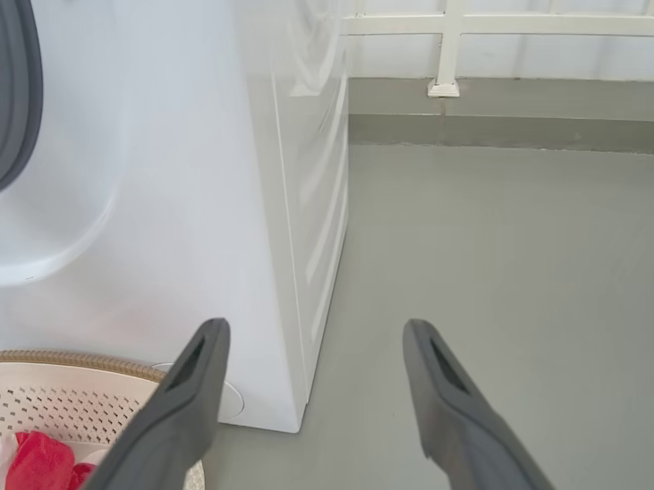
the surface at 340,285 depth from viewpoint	0.64 m
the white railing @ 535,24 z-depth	0.94 m
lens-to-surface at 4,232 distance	0.35 m
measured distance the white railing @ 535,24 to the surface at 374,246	0.62 m
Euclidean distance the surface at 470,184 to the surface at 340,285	0.37 m
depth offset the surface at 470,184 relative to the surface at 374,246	0.14 m
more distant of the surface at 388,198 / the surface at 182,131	The surface at 388,198
